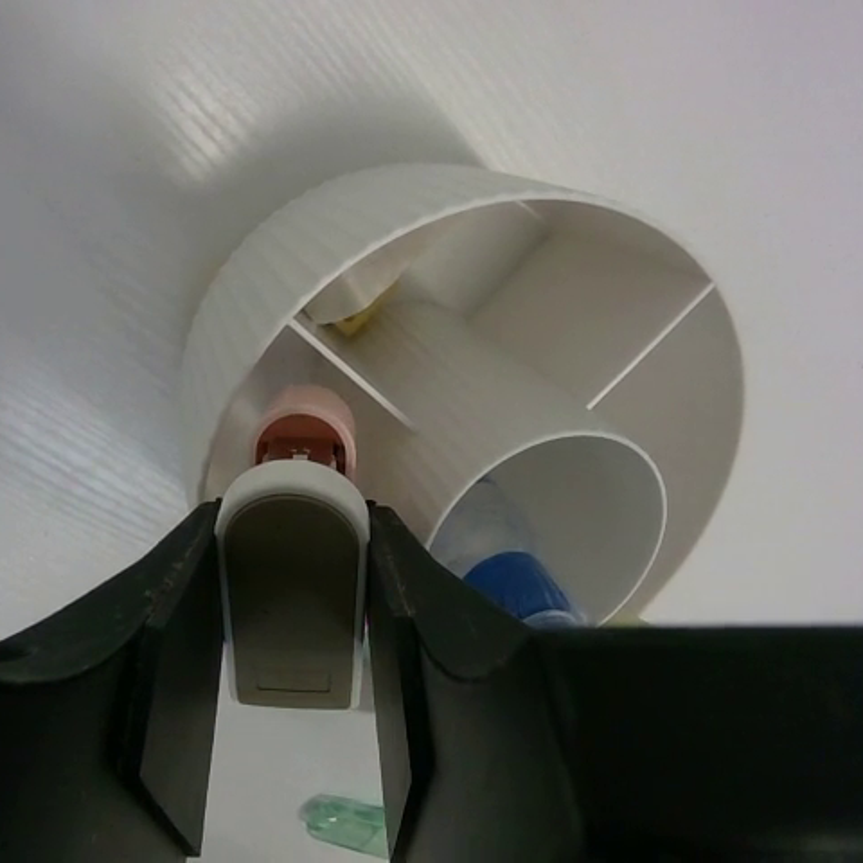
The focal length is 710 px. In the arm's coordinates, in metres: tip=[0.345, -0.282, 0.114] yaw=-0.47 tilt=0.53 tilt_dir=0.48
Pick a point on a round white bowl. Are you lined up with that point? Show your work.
Round white bowl: pixel (288, 252)
Going straight down, the gripper lands at: (296, 519)
Error right in the image ≈ 0.010 m
Error up in the image ≈ 0.049 m
Image right, in the arm's axes = (cos(yaw), sin(yaw)) = (cos(-0.47), sin(-0.47)) = (0.892, -0.453)
Image up, in the arm's axes = (-sin(yaw), cos(yaw)) = (0.453, 0.892)
Move = error right × image right + error up × image up = 0.010 × (0.892, -0.453) + 0.049 × (0.453, 0.892) = (0.031, 0.039) m
Goal = tip + move = (0.345, -0.282) + (0.031, 0.039) = (0.376, -0.243) m
Distance to move = √(0.031² + 0.039²) = 0.050 m
Lined up (within 0.02 m)? 0.050 ≥ 0.02, so no
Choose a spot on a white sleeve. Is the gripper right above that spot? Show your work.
White sleeve: pixel (292, 594)
Going straight down, the gripper lands at: (296, 519)
Error right in the image ≈ -0.007 m
Error up in the image ≈ -0.004 m
Image right, in the arm's axes = (cos(yaw), sin(yaw)) = (cos(-0.47), sin(-0.47)) = (0.892, -0.453)
Image up, in the arm's axes = (-sin(yaw), cos(yaw)) = (0.453, 0.892)
Move = error right × image right + error up × image up = -0.007 × (0.892, -0.453) + (-0.004) × (0.453, 0.892) = (-0.008, 0.000) m
Goal = tip + move = (0.345, -0.282) + (-0.008, 0.000) = (0.337, -0.282) m
Distance to move = √((-0.008)² + 0.000²) = 0.008 m
Lined up (within 0.02 m)? 0.008 < 0.02, so yes
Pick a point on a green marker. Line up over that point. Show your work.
Green marker: pixel (349, 822)
Going straight down, the gripper lands at: (296, 519)
Error right in the image ≈ 0.051 m
Error up in the image ≈ -0.257 m
Image right, in the arm's axes = (cos(yaw), sin(yaw)) = (cos(-0.47), sin(-0.47)) = (0.892, -0.453)
Image up, in the arm's axes = (-sin(yaw), cos(yaw)) = (0.453, 0.892)
Move = error right × image right + error up × image up = 0.051 × (0.892, -0.453) + (-0.257) × (0.453, 0.892) = (-0.071, -0.252) m
Goal = tip + move = (0.345, -0.282) + (-0.071, -0.252) = (0.274, -0.534) m
Distance to move = √((-0.071)² + (-0.252)²) = 0.262 m
Lined up before the move (within 0.02 m)? 0.262 ≥ 0.02, so no
